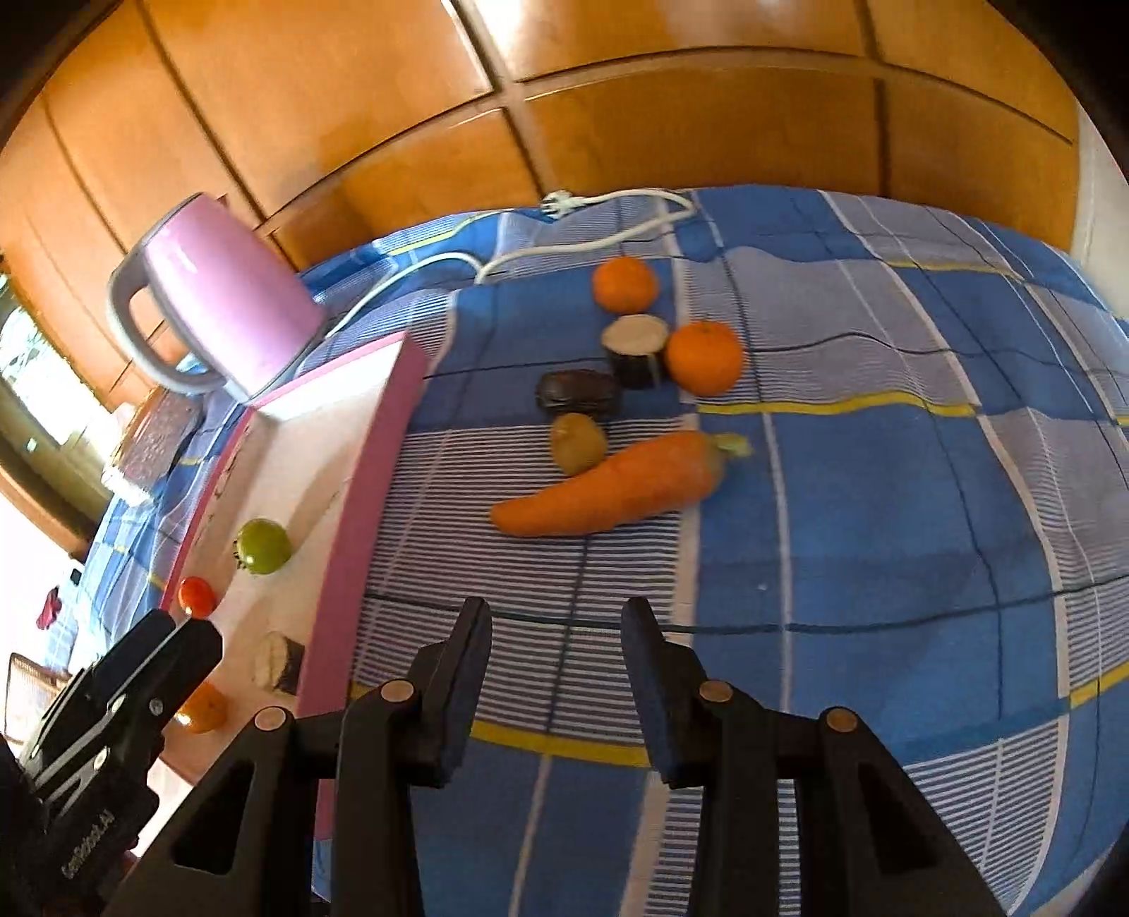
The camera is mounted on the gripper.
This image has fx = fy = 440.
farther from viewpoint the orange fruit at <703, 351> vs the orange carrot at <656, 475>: The orange fruit.
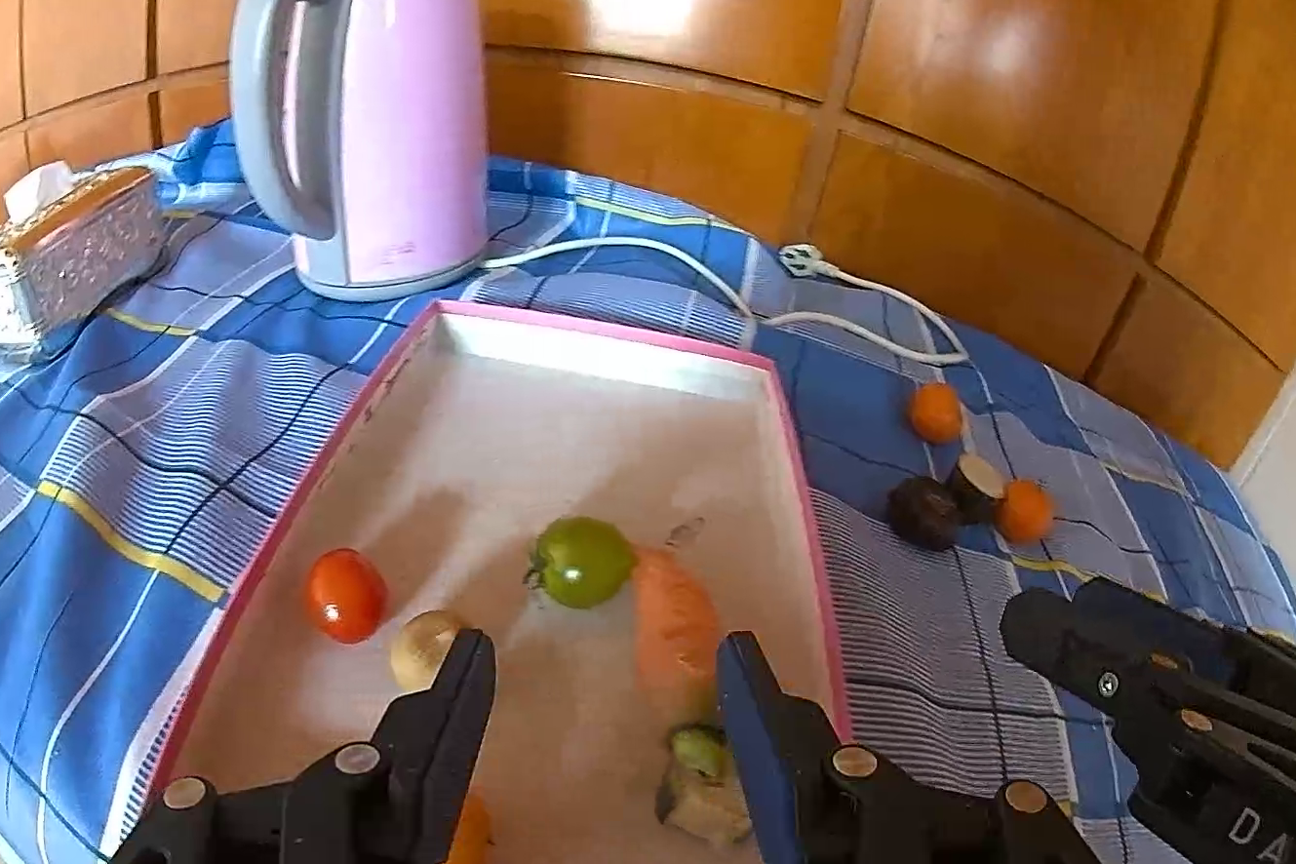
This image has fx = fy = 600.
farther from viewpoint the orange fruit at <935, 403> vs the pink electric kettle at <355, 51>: The orange fruit.
